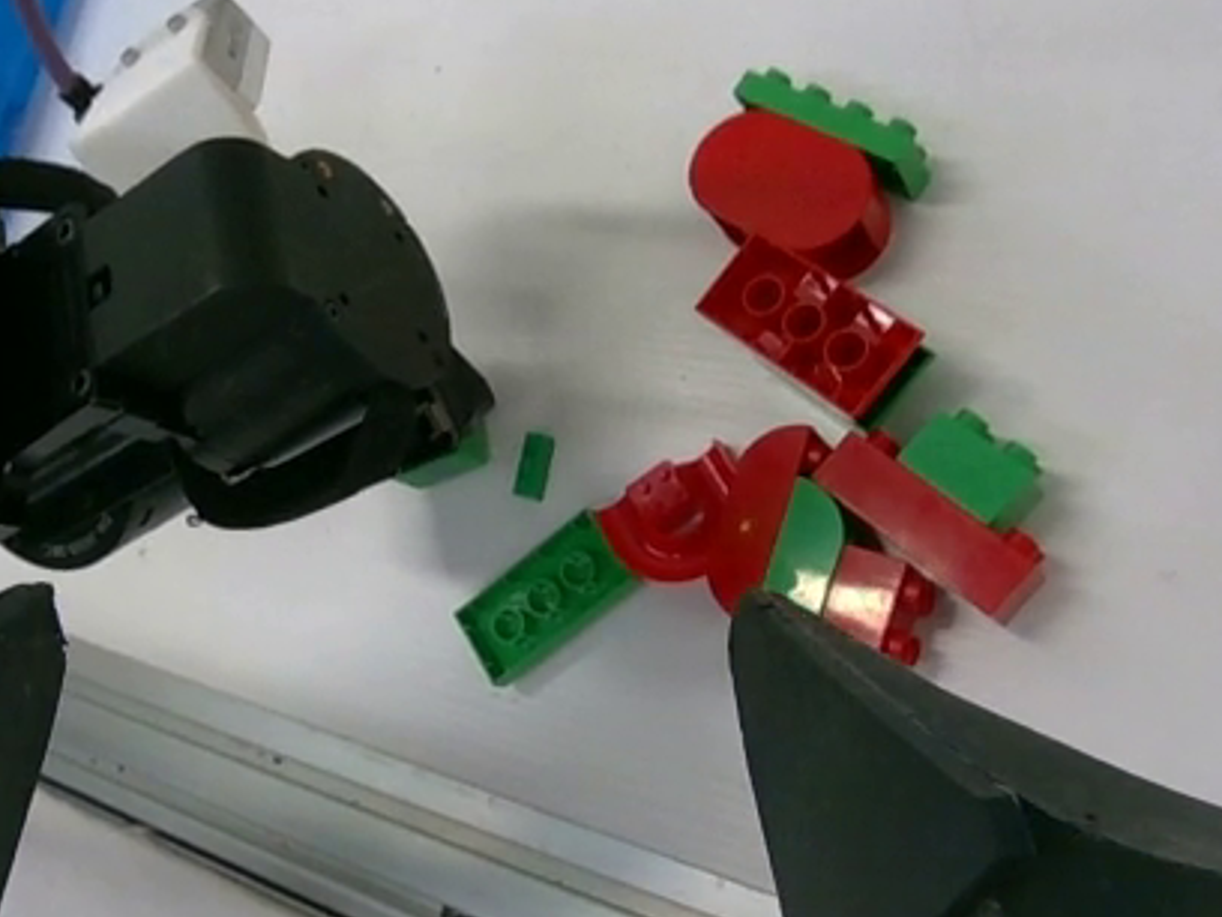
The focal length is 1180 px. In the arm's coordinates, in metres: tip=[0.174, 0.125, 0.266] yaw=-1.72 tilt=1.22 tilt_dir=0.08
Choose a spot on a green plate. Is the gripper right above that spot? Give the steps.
Green plate: at (549, 600)
Spot straight below the gripper: (877, 727)
Gap right in the picture ≈ -0.103 m
Gap up in the picture ≈ 0.047 m
Picture right, in the arm's axes = (cos(yaw), sin(yaw)) = (cos(-1.72), sin(-1.72)) = (-0.149, -0.989)
Picture up, in the arm's axes = (-sin(yaw), cos(yaw)) = (0.989, -0.149)
Move = gap right * picture right + gap up * picture up = -0.103 * (-0.149, -0.989) + 0.047 * (0.989, -0.149) = (0.062, 0.095) m
Goal = tip + move = (0.174, 0.125) + (0.062, 0.095) = (0.236, 0.220) m
Length of the move = sqrt(0.062^2 + 0.095^2) = 0.113 m
Lined up (within 0.02 m)? 0.113 >= 0.02, so no
